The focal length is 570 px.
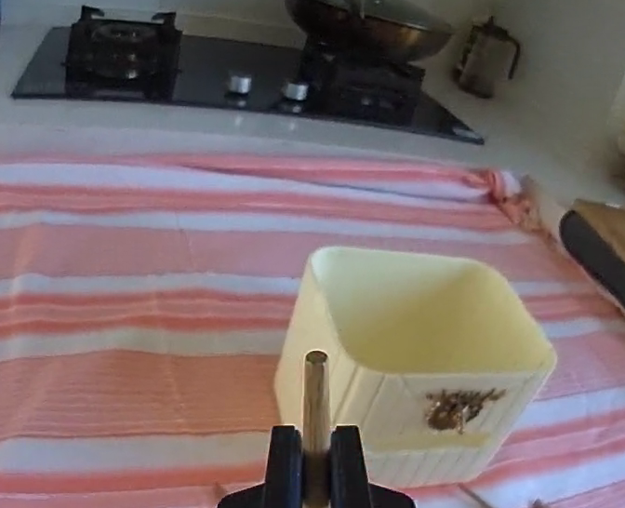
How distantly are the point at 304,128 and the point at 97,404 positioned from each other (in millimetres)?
526

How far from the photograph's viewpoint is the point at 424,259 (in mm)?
442

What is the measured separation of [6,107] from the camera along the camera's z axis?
66.4 cm

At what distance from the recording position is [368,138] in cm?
84.0

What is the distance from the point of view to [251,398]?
444mm

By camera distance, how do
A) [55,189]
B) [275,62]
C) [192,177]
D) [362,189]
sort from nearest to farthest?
[55,189], [192,177], [362,189], [275,62]

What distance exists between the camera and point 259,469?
389 mm

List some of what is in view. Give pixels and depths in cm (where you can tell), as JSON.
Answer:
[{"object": "cream container", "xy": [413, 370]}, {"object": "striped table", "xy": [17, 391], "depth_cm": 38.4}]

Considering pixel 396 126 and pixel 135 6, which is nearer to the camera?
pixel 396 126

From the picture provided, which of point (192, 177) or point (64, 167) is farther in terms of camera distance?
point (192, 177)

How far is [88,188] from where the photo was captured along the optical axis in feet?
2.076

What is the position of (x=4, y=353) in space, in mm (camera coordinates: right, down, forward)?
(-249, 76, 411)

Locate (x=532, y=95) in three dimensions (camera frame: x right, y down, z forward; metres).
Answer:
(0.496, -0.365, 1.204)

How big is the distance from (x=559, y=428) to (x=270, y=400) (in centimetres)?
27.7

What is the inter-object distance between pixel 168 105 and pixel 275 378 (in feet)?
1.557

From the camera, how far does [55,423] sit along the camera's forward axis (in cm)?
36.9

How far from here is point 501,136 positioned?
3.469 ft

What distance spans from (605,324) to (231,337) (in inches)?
18.65
